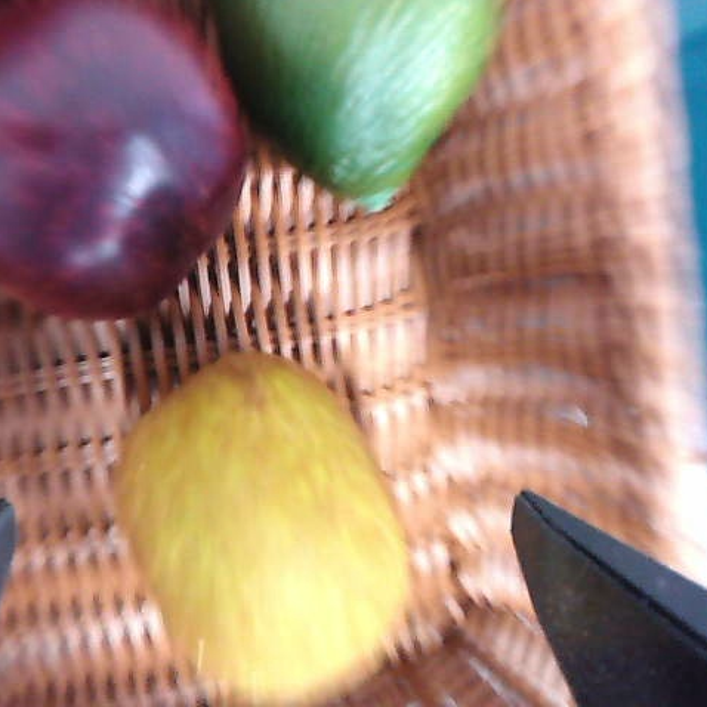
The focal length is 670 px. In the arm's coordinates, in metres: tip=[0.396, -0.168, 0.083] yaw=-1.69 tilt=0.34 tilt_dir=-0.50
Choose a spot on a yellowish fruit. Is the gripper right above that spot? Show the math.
Yellowish fruit: at (262, 522)
Where the gripper would land: (270, 511)
Gap right in the image ≈ -0.002 m
Gap up in the image ≈ -0.002 m
Image right, in the arm's axes = (cos(yaw), sin(yaw)) = (cos(-1.69), sin(-1.69)) = (-0.119, -0.993)
Image up, in the arm's axes = (-sin(yaw), cos(yaw)) = (0.993, -0.119)
Move = gap right * image right + gap up * image up = -0.002 * (-0.119, -0.993) + (-0.002) * (0.993, -0.119) = (-0.002, 0.002) m
New position = tip + move = (0.396, -0.168) + (-0.002, 0.002) = (0.394, -0.166) m
Distance to move = sqrt((-0.002)^2 + 0.002^2) = 0.003 m
Lined up (within 0.02 m)? 0.003 < 0.02, so yes
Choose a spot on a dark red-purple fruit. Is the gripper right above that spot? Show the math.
Dark red-purple fruit: at (85, 153)
Where the gripper would land: (270, 511)
Gap right in the image ≈ -0.031 m
Gap up in the image ≈ 0.062 m
Image right, in the arm's axes = (cos(yaw), sin(yaw)) = (cos(-1.69), sin(-1.69)) = (-0.119, -0.993)
Image up, in the arm's axes = (-sin(yaw), cos(yaw)) = (0.993, -0.119)
Move = gap right * image right + gap up * image up = -0.031 * (-0.119, -0.993) + 0.062 * (0.993, -0.119) = (0.065, 0.023) m
New position = tip + move = (0.396, -0.168) + (0.065, 0.023) = (0.461, -0.145) m
Distance to move = sqrt(0.065^2 + 0.023^2) = 0.069 m
Lined up (within 0.02 m)? 0.069 >= 0.02, so no
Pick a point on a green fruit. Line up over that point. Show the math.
Green fruit: at (361, 79)
Where the gripper would land: (270, 511)
Gap right in the image ≈ 0.017 m
Gap up in the image ≈ 0.079 m
Image right, in the arm's axes = (cos(yaw), sin(yaw)) = (cos(-1.69), sin(-1.69)) = (-0.119, -0.993)
Image up, in the arm's axes = (-sin(yaw), cos(yaw)) = (0.993, -0.119)
Move = gap right * image right + gap up * image up = 0.017 * (-0.119, -0.993) + 0.079 * (0.993, -0.119) = (0.076, -0.026) m
New position = tip + move = (0.396, -0.168) + (0.076, -0.026) = (0.472, -0.194) m
Distance to move = sqrt(0.076^2 + (-0.026)^2) = 0.080 m
Lined up before moving (within 0.02 m)? 0.080 >= 0.02, so no
